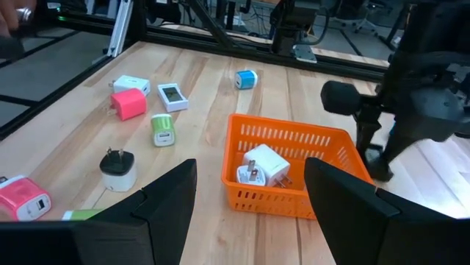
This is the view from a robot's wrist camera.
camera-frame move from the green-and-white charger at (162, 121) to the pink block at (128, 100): 56 millimetres to the left, 30 millimetres up and 23 millimetres forward
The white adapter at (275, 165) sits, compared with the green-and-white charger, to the right in the photo.
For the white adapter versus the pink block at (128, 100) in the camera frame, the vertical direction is down.
